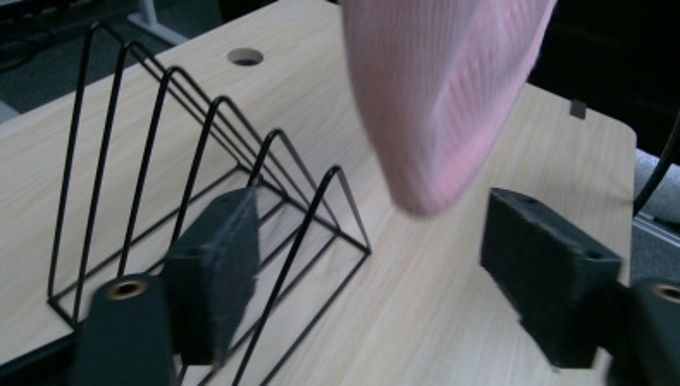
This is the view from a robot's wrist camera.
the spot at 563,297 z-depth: 7 centimetres
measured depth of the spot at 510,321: 31 centimetres
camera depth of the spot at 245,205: 9 centimetres
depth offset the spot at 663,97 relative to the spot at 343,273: 91 centimetres
